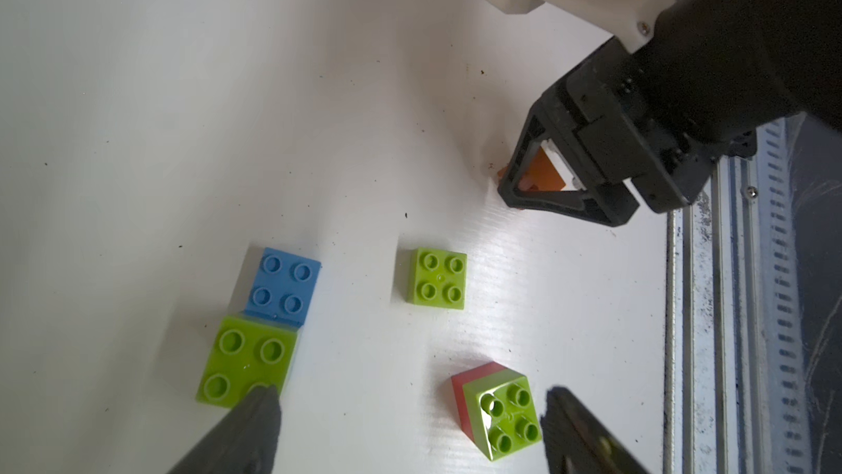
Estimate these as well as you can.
If the blue brick at (283,287) slides left in the image, does the sideways gap between it and the lime square brick at (438,267) get smaller?
Answer: no
To centre the blue brick at (283,287) by trimming the frame, which side should I trim, right or left?
Answer: right
